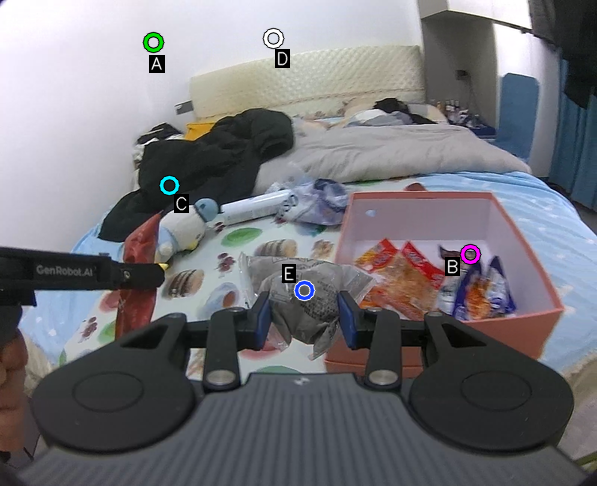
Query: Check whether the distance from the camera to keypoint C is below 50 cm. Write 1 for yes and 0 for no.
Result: 0
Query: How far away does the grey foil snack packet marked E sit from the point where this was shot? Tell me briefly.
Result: About 13.4 cm.
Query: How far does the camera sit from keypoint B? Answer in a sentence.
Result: That's 41.8 cm.
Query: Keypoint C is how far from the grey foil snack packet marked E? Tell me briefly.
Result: Just about 81.7 cm.
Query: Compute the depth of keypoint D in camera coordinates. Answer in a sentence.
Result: I'd estimate 170.2 cm.
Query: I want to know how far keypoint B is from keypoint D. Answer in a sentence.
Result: They're about 202.5 cm apart.
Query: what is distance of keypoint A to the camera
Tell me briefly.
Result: Around 167.7 cm.
